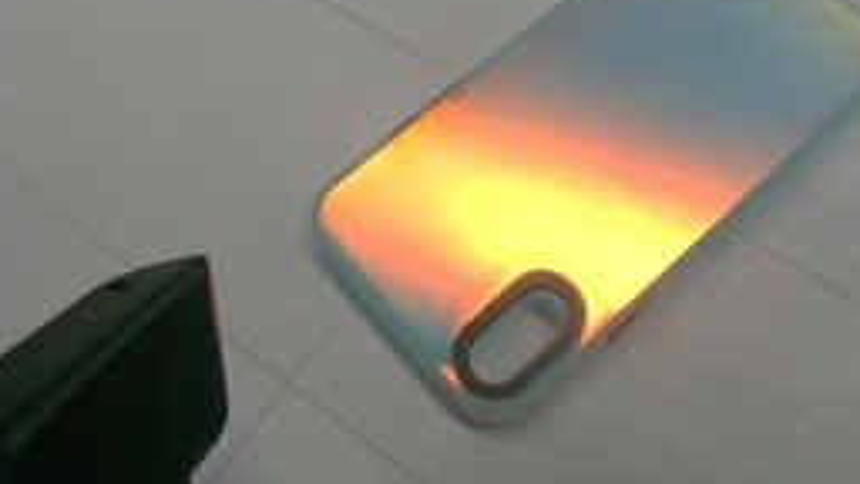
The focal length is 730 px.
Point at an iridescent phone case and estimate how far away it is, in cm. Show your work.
Position in the image: (592, 173)
Edge pixels: (508, 42), (691, 248)
Apparent size = sqrt((691 - 508)^2 + (248 - 42)^2) = 276 px
Real size: about 7.8 cm
Depth = focal length * real size / apparent size = 730 * 7.8 / 276 = 20.6 cm
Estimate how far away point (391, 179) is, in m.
0.19
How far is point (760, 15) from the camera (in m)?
0.21
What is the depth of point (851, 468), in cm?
16.3
